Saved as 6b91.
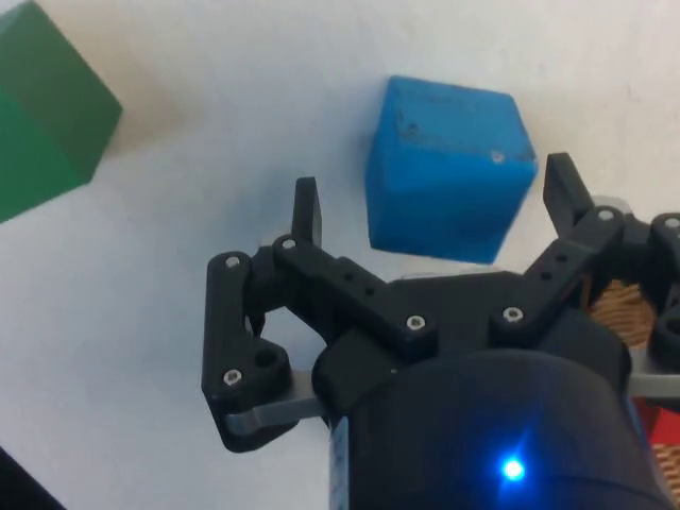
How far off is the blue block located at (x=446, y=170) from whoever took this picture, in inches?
8.8 inches

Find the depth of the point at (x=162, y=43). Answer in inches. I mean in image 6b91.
9.6 inches

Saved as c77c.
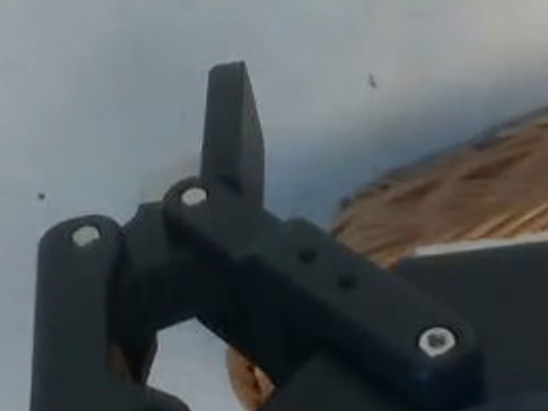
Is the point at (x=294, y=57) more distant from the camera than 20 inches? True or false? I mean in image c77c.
false

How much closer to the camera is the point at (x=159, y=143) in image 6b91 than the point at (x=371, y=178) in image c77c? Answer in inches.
4.8 inches

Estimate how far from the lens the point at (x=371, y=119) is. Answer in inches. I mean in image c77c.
14.9 inches

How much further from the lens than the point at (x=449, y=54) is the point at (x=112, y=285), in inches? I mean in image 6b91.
3.3 inches

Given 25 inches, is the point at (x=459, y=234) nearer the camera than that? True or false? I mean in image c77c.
true

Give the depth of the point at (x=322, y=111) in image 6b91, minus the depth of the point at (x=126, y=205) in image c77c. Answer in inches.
-5.7 inches

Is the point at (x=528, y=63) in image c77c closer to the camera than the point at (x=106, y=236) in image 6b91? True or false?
false

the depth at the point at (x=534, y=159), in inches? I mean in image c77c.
13.8 inches

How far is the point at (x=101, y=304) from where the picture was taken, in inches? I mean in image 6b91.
13.4 inches

